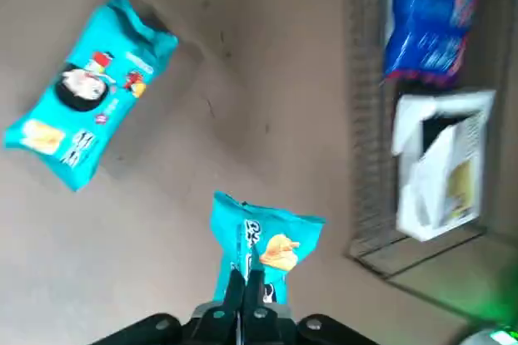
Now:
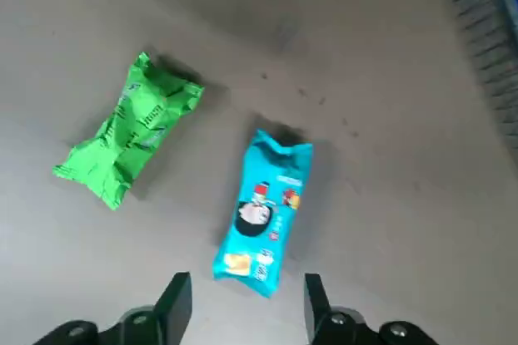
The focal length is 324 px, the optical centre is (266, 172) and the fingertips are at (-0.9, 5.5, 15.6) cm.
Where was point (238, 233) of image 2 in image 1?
[56, 100]
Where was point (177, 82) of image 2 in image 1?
out of view
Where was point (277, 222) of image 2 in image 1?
[111, 104]
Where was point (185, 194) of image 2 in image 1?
out of view
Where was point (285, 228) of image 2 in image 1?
[118, 113]
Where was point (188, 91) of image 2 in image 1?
out of view
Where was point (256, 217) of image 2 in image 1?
[84, 89]
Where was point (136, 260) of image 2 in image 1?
out of view
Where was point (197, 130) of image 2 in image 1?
out of view
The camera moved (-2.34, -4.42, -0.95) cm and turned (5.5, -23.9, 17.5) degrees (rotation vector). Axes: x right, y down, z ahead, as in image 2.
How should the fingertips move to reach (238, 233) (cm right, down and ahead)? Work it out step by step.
Match in image 1: (56, 100)
Lens distortion: small
Without the rotation = (56, 100) rotated by (-5.5, 23.9, -17.5) degrees = (209, 177)
Shift in y = 177 - 233 = -56 px
Pixels from centre = 177 - 172 = 5 px
Depth = (focal length · move down - pixels from centre · move ahead) / shift = (324 · (-4.42) - 5 · (-0.95)) / (-56) = (-1432.08 - (-4.75)) / (-56) = -1427.33 / (-56) = 25.5 cm
Right of the camera = (x - centre x) · depth / focal length = (238 - 266) · 25.5 / 324 = -2.2 cm
Down from the camera = (y - centre y) · depth / focal length = (233 - 172) · 25.5 / 324 = 4.8 cm
Offset = (right, down, depth) - fingertips = (-2.2, 4.8, 25.5) - (-0.9, 5.5, 15.6) = (-1.3, -0.7, 9.9) cm
If I closed now, would that point be between the fingertips? no
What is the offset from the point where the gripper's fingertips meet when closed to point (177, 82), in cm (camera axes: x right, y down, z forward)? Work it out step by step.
Match in image 1: out of view, so can't triangulate
Depth by eye ≈ 26.2 cm
Right of the camera = (x - centre x) · depth / focal length = (177 - 266) · 26.2 / 324 = -7.2 cm
Down from the camera = (y - centre y) · depth / focal length = (82 - 172) · 26.2 / 324 = -7.3 cm
Offset = (right, down, depth) - fingertips = (-7.2, -7.3, 26.2) - (-0.9, 5.5, 15.6) = (-6.3, -12.8, 10.6) cm
If I closed now, would that point be between the fingertips? no
